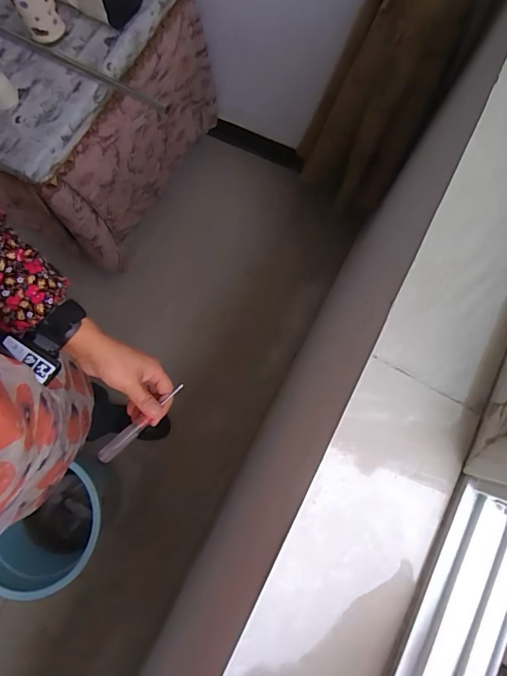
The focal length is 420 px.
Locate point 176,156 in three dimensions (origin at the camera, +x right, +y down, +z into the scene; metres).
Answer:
(-0.276, -0.652, 1.441)

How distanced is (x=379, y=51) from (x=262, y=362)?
1109 mm

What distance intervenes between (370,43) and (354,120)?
253 mm

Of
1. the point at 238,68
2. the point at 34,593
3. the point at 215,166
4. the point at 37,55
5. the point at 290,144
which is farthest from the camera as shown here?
the point at 215,166

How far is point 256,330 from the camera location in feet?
5.61

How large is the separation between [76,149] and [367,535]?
929mm

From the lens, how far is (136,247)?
1764 mm

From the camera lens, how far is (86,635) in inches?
50.90

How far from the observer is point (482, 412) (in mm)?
360

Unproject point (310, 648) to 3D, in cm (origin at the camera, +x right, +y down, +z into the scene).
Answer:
(4.1, 22.5, 33.3)

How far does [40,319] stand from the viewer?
1.455 ft

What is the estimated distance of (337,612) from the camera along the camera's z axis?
0.34 metres

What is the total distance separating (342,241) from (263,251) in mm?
330

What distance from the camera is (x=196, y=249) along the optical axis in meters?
1.74

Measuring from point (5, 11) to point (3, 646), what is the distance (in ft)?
5.43

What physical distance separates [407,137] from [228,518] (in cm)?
130.0

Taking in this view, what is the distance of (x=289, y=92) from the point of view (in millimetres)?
1295

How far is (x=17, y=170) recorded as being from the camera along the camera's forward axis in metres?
0.81

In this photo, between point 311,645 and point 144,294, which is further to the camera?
point 144,294

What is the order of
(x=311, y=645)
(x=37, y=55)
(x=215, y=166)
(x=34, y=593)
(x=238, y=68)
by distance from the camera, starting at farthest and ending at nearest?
1. (x=215, y=166)
2. (x=238, y=68)
3. (x=34, y=593)
4. (x=37, y=55)
5. (x=311, y=645)

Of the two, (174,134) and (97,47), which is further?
(174,134)

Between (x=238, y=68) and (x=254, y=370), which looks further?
(x=254, y=370)

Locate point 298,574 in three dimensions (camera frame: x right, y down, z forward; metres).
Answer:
(0.034, 0.178, 0.341)
